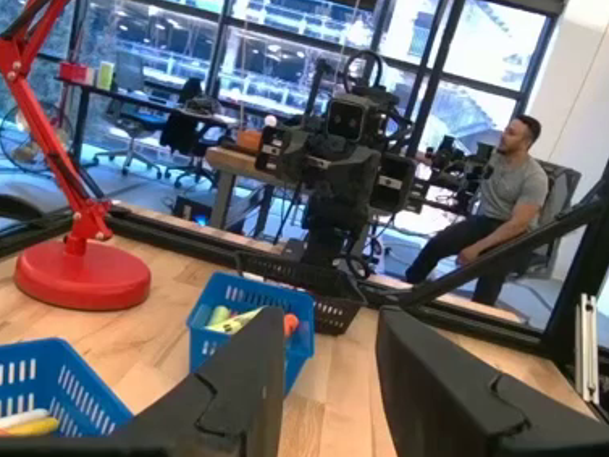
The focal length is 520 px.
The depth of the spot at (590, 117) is 3.78 m.
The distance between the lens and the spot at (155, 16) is 3.99 m.
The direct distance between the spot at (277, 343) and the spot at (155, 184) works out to 4.09 m.
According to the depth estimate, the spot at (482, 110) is 3.95 m from the camera.
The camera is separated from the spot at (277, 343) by 0.09 m.
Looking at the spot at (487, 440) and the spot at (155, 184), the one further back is the spot at (155, 184).
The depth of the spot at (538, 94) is 3.82 m.
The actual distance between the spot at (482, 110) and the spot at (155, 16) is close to 2.57 m.
